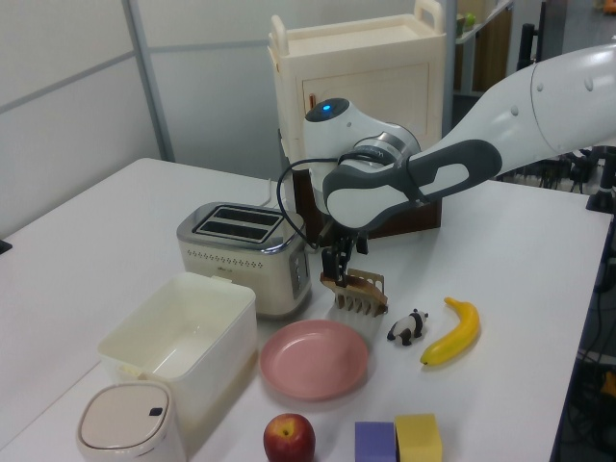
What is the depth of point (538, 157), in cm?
68.9
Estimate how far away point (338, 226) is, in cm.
98.1
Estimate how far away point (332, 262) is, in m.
0.997
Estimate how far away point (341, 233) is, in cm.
98.9
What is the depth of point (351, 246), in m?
1.023
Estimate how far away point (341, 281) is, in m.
1.049
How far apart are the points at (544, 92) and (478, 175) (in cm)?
11.6
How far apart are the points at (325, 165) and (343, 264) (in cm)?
21.4
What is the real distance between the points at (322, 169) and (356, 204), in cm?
13.2
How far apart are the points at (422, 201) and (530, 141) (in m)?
0.150
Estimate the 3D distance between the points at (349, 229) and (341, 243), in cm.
3.4
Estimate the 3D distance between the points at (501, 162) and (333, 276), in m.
0.410
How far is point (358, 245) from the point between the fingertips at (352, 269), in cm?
4.8
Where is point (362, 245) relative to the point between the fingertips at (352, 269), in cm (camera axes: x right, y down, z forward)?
1.9, -4.3, 1.2
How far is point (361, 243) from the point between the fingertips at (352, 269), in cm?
5.2
